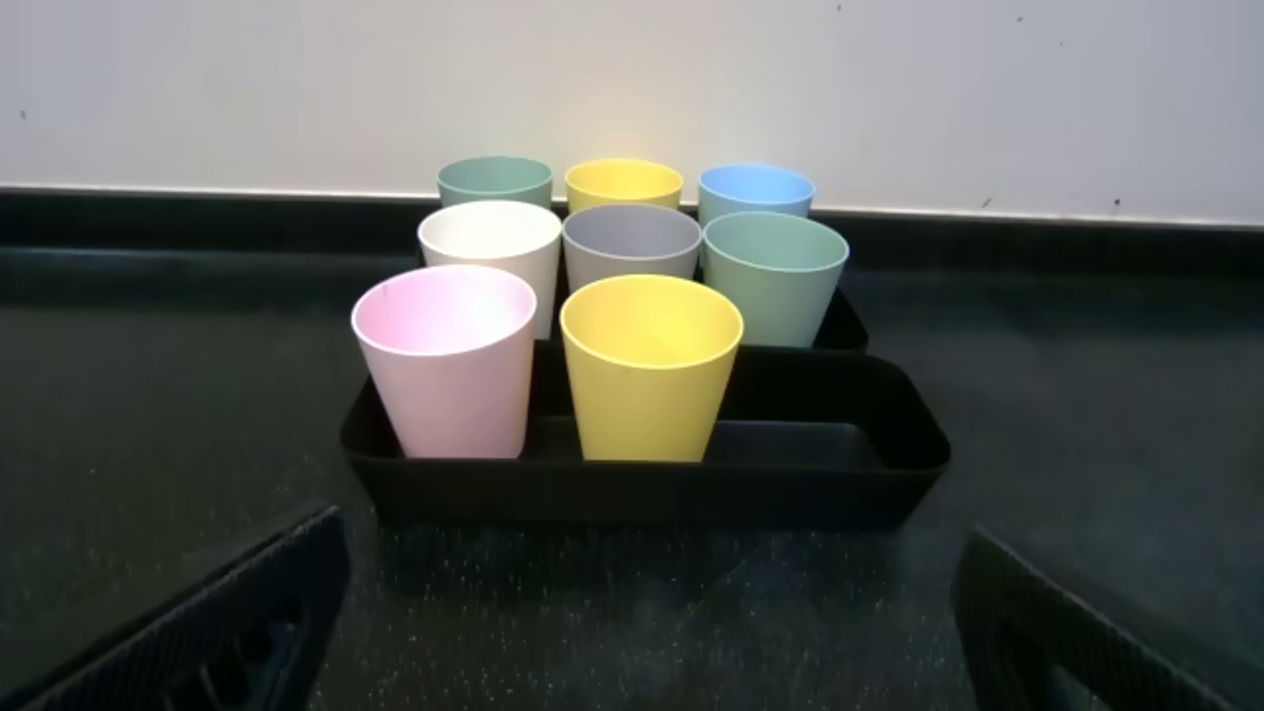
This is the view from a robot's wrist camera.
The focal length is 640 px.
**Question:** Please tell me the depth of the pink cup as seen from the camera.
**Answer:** Approx. 0.245 m.

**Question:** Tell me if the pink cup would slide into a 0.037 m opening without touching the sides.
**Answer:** No.

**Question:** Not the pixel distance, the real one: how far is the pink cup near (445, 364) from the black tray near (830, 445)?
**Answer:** Approx. 0.198 m.

